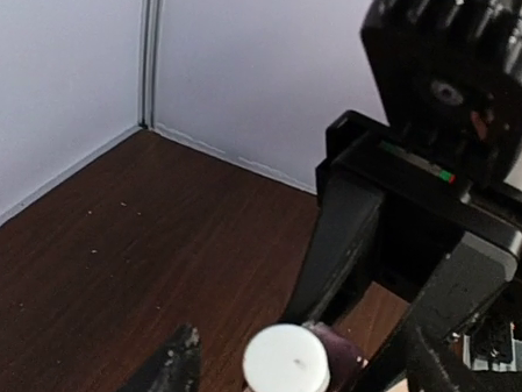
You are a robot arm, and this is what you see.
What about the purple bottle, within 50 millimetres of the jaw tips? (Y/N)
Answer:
Y
